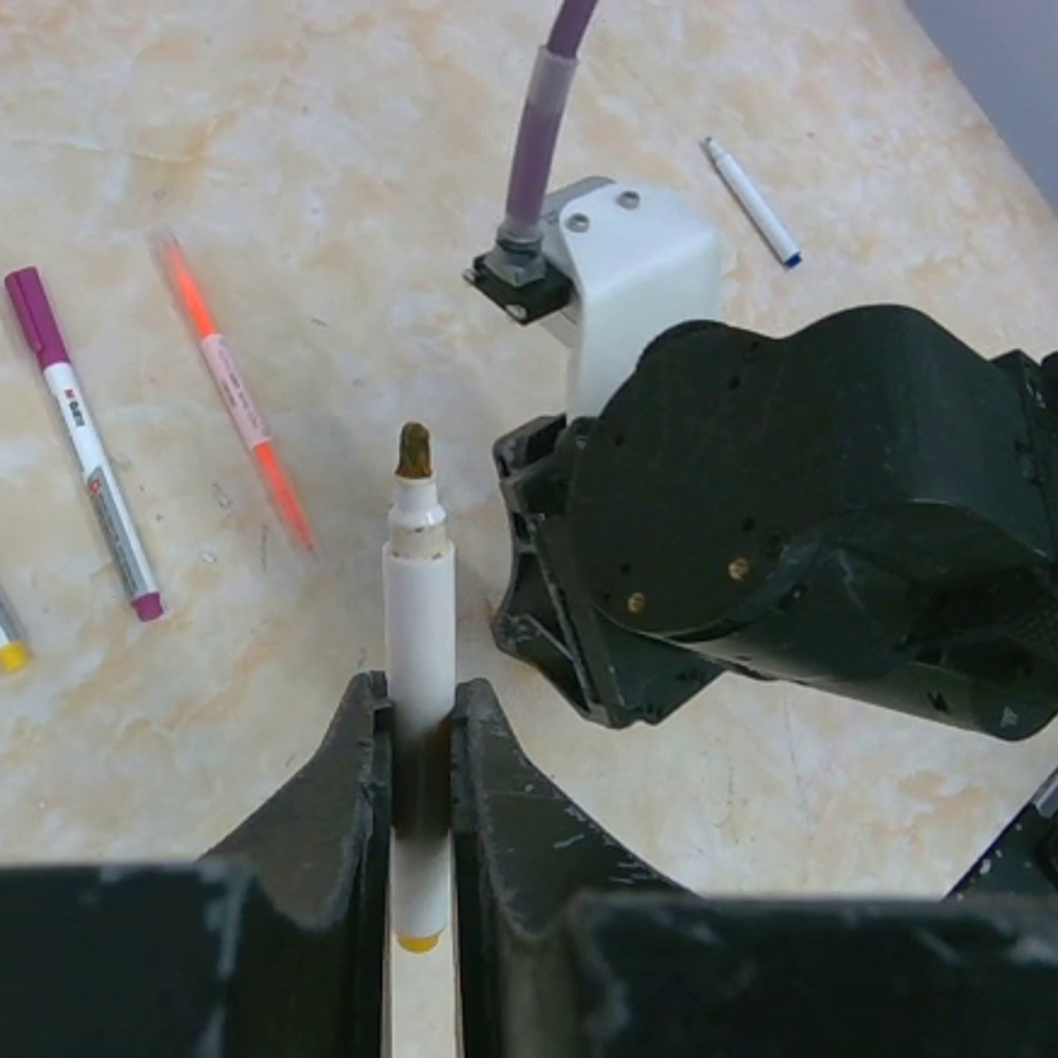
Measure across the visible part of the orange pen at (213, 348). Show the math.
Real size ≈ 14.1 cm
Endpoints: (162, 238), (308, 550)
Apparent size = sqrt((308 - 162)^2 + (550 - 238)^2) = 344 px
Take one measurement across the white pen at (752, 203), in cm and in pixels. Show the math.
Real size ≈ 8.6 cm
Endpoints: (704, 138), (796, 263)
Apparent size = sqrt((796 - 704)^2 + (263 - 138)^2) = 155 px
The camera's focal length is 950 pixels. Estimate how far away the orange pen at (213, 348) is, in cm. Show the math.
Depth = focal length * real size / apparent size = 950 * 14.1 / 344 = 38.9 cm
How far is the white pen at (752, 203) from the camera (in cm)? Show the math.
Depth = focal length * real size / apparent size = 950 * 8.6 / 155 = 52.7 cm
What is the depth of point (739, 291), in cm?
49.3
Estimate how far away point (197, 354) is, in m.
0.37
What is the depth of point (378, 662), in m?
0.36
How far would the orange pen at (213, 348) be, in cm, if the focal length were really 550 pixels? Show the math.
Depth = focal length * real size / apparent size = 550 * 14.1 / 344 = 22.5 cm
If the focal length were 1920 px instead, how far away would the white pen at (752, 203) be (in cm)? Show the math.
Depth = focal length * real size / apparent size = 1920 * 8.6 / 155 = 106.5 cm
